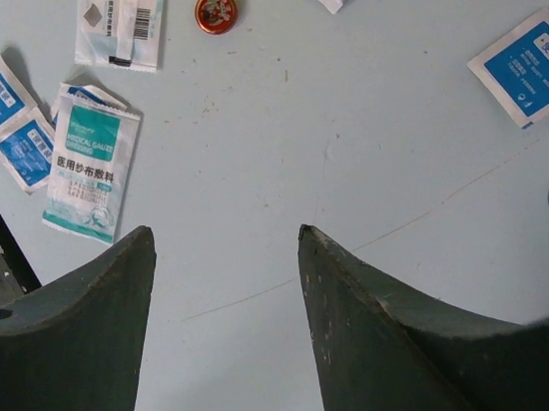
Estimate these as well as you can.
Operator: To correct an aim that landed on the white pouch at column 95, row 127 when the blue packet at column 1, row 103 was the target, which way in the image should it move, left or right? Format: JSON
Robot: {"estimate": "left"}
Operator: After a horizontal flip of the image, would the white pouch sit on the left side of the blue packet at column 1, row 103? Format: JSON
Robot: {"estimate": "yes"}
